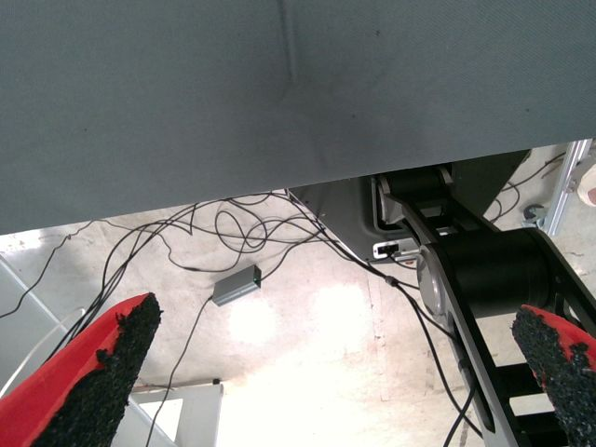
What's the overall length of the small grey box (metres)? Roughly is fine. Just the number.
0.2
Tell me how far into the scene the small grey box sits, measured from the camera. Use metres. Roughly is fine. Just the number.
1.3
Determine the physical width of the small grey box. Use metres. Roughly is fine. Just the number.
0.1
